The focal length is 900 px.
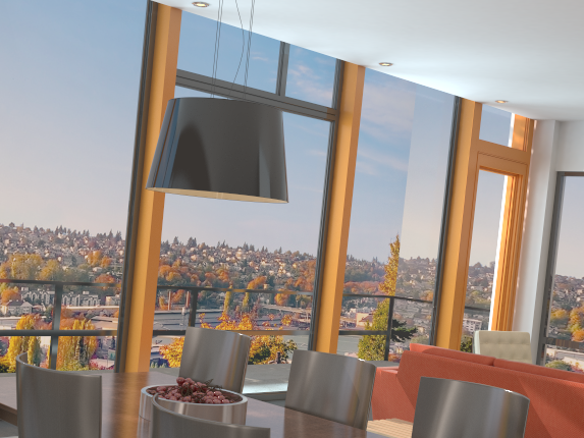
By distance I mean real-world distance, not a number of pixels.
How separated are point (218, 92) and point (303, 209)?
1.46m

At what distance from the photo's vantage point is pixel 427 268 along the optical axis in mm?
9832

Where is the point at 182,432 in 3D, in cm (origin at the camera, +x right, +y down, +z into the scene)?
(-29, 56, 233)

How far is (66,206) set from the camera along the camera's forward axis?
6567mm

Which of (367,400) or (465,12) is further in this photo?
(465,12)

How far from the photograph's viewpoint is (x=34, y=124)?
6350 mm

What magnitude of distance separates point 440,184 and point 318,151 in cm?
198

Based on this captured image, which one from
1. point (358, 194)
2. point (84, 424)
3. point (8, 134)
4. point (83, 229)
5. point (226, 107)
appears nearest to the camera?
point (84, 424)

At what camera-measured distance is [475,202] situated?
1007 cm

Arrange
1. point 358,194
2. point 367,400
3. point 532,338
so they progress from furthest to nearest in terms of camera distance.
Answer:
point 532,338
point 358,194
point 367,400

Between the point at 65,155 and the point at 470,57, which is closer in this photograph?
the point at 65,155

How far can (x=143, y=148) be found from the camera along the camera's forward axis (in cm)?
701

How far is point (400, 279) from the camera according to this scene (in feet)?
31.2

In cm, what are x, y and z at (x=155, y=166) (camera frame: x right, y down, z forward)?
(-52, -20, 342)

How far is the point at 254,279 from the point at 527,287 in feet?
13.6

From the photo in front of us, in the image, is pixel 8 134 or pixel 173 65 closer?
pixel 8 134

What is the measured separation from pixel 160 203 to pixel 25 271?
46.4 inches

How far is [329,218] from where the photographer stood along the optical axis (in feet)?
28.2

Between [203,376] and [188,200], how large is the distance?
9.88ft

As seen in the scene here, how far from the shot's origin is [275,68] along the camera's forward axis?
804 cm

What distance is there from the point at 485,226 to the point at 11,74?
600cm

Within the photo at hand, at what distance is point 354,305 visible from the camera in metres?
8.99

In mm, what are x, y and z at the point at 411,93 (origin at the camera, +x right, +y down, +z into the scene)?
(1212, -1280, 9454)
